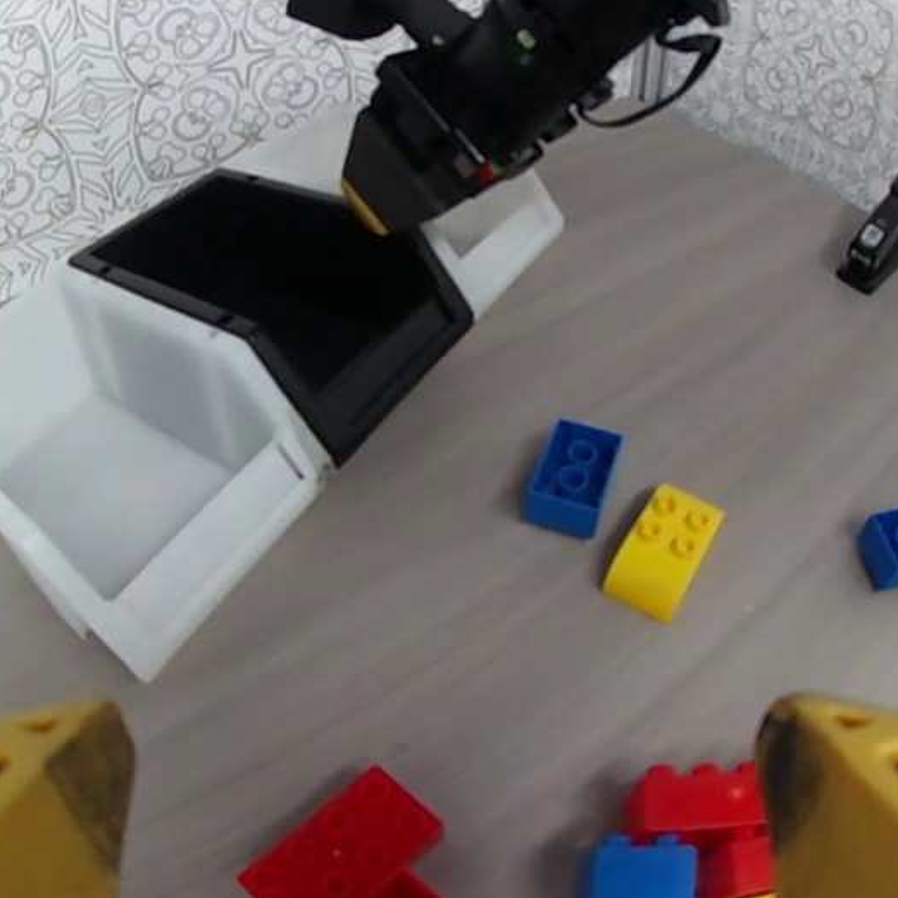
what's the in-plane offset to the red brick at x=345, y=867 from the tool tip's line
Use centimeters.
left 2.9 / down 12.8
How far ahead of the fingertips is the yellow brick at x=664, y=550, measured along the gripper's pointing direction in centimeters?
15.8
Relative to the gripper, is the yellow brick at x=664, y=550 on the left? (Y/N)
N
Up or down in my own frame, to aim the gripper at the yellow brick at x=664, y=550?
down
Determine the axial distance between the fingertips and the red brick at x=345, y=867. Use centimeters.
4.1
